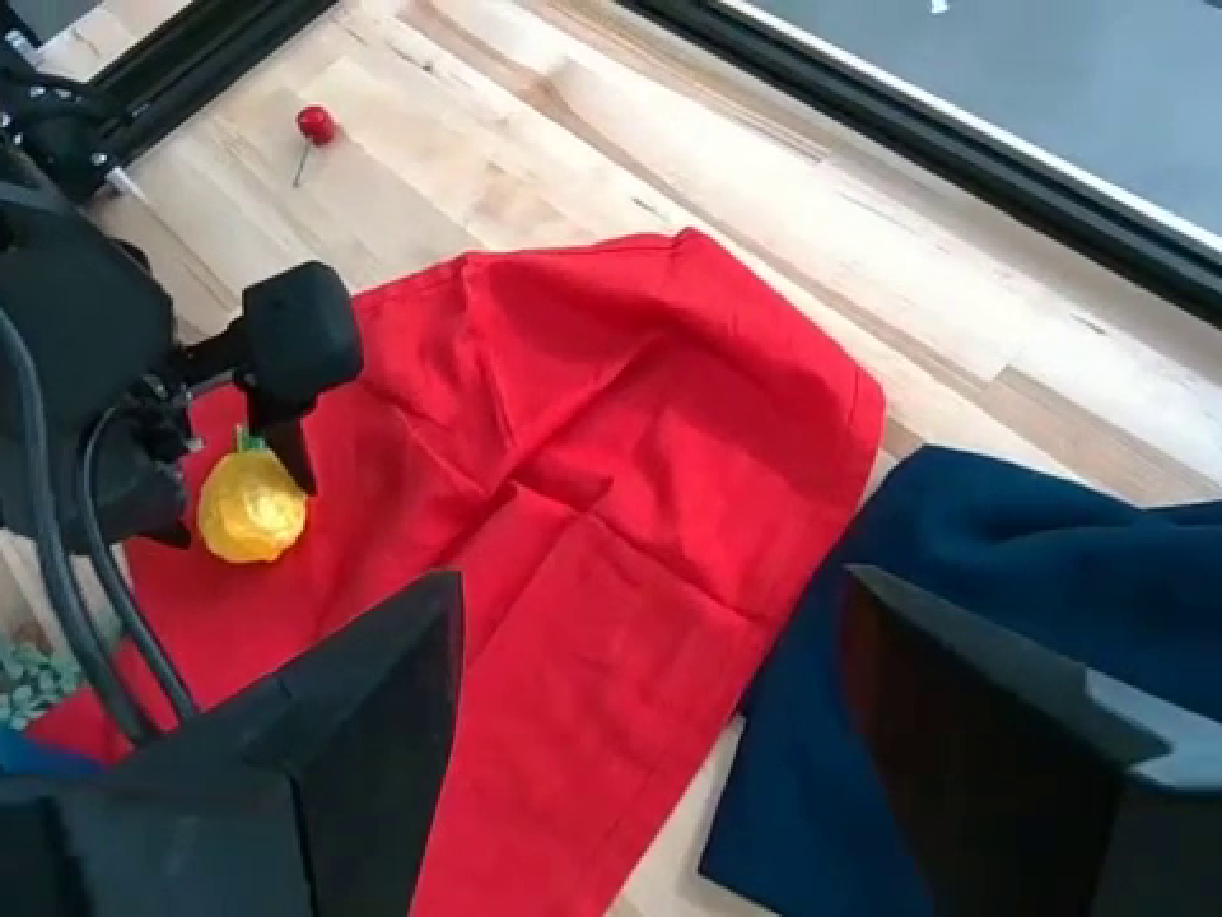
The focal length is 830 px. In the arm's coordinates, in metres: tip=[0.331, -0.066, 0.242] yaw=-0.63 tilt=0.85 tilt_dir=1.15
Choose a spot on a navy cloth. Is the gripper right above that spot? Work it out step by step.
Navy cloth: at (1210, 599)
Where the gripper would land: (759, 782)
Offset right in the image ≈ 0.169 m
Offset up in the image ≈ 0.057 m
Image right, in the arm's axes = (cos(yaw), sin(yaw)) = (cos(-0.63), sin(-0.63)) = (0.808, -0.589)
Image up, in the arm's axes = (-sin(yaw), cos(yaw)) = (0.589, 0.808)
Move = offset right × image right + offset up × image up = 0.169 × (0.808, -0.589) + 0.057 × (0.589, 0.808) = (0.170, -0.053) m
Target = tip + move = (0.331, -0.066) + (0.170, -0.053) = (0.501, -0.119) m
Length of the move = √(0.170² + (-0.053)²) = 0.178 m
Lined up (within 0.02 m)? 0.178 ≥ 0.02, so no
